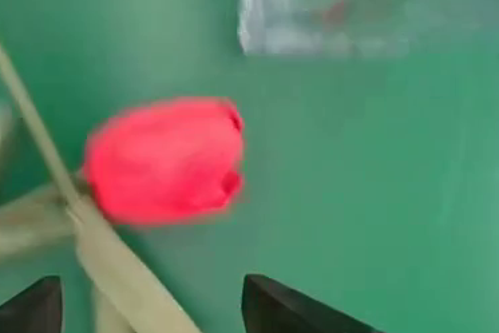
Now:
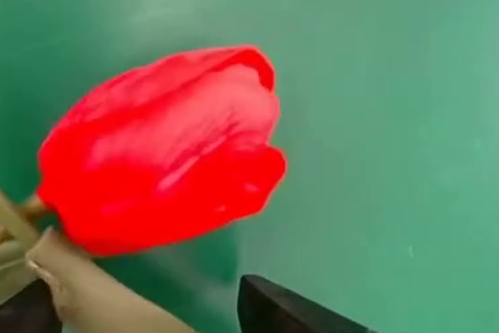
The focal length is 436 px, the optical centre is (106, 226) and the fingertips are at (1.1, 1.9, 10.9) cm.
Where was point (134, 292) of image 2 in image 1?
[134, 253]
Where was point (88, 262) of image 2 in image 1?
[106, 224]
